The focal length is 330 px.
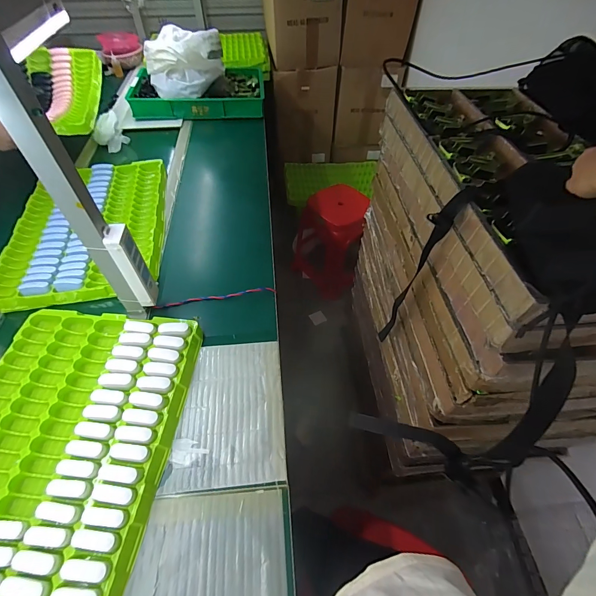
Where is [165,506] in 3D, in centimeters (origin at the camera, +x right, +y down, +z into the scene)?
(-22.0, 34.5, 54.2)

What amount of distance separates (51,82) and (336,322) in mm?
1508

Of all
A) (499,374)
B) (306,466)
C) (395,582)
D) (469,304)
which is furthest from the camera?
(306,466)

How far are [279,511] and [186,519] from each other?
15.2cm

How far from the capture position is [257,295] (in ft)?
2.664

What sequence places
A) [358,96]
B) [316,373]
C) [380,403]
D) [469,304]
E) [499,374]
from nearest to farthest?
[499,374], [469,304], [380,403], [316,373], [358,96]

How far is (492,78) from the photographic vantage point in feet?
3.799

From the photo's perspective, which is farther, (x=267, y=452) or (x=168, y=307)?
(x=168, y=307)

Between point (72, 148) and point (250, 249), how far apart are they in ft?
2.606

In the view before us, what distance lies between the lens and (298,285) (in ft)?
6.460

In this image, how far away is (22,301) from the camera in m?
0.788

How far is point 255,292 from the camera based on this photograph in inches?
31.98

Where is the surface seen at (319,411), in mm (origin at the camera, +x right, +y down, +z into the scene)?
(89, 476, 1382)

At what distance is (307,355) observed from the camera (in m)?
1.494

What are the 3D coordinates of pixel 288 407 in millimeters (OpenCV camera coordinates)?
(-41, 463, 1386)

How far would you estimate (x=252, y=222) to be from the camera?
1640 mm

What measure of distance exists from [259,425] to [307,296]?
135.3 centimetres

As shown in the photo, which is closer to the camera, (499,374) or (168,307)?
(499,374)

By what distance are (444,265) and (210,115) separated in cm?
125.3

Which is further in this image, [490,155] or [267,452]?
[490,155]

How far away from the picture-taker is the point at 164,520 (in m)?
0.529

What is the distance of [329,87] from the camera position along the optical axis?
1813 mm

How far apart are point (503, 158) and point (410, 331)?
1.252 feet
